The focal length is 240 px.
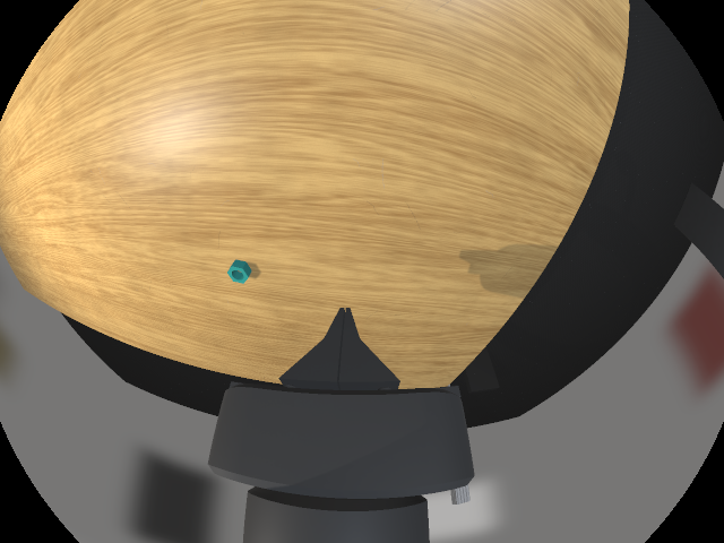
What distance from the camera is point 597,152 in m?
0.13

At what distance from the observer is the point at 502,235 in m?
0.19

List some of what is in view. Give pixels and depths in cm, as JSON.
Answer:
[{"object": "nut", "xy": [238, 275], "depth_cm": 21.1}]

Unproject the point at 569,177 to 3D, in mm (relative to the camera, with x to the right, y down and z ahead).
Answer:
(184, -84, 149)

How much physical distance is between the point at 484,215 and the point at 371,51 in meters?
0.15

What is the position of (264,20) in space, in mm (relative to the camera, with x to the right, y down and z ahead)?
(-60, -155, 84)

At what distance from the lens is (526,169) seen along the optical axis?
0.15m

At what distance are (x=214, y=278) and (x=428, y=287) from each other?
0.22m

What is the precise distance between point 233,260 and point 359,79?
182 millimetres

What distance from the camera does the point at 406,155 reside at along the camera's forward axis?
5.92 inches

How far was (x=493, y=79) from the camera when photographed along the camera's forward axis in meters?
0.11

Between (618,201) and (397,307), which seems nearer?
(397,307)

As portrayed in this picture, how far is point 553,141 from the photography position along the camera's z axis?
0.13 m

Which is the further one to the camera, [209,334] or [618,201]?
[618,201]

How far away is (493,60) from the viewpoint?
100 millimetres

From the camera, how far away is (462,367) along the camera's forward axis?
0.35 m

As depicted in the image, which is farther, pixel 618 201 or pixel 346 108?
pixel 618 201

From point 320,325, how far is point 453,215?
0.18 meters
